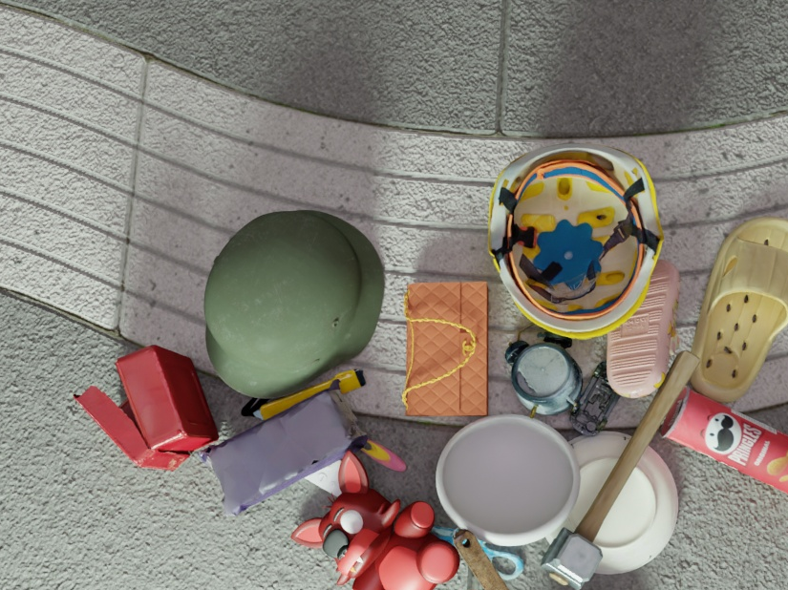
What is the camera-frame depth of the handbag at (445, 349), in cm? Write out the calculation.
Edge pixels: (445, 282), (444, 416)
Physical span across the line of sight ≈ 17.5 cm
Span in pixels = sqrt((445 - 444)^2 + (416 - 282)^2) = 134 px
Focal length ≈ 880 px
Depth = focal length * physical span / span in pixels = 880 * 17.5 / 134 = 114.9 cm
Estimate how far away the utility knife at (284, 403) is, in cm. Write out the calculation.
Edge pixels: (241, 414), (364, 376)
Physical span across the line of sight ≈ 16.9 cm
Span in pixels = sqrt((364 - 241)^2 + (414 - 376)^2) = 129 px
Depth = focal length * physical span / span in pixels = 880 * 16.9 / 129 = 115.3 cm
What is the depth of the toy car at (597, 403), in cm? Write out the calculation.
Edge pixels: (606, 363), (571, 424)
Physical span across the line of sight ≈ 9.1 cm
Span in pixels = sqrt((606 - 571)^2 + (424 - 363)^2) = 70 px
Depth = focal length * physical span / span in pixels = 880 * 9.1 / 70 = 114.4 cm
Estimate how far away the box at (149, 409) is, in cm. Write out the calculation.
Edge pixels: (117, 359), (194, 451)
Physical span across the line of sight ≈ 15.0 cm
Span in pixels = sqrt((194 - 117)^2 + (451 - 359)^2) = 120 px
Depth = focal length * physical span / span in pixels = 880 * 15.0 / 120 = 110.0 cm
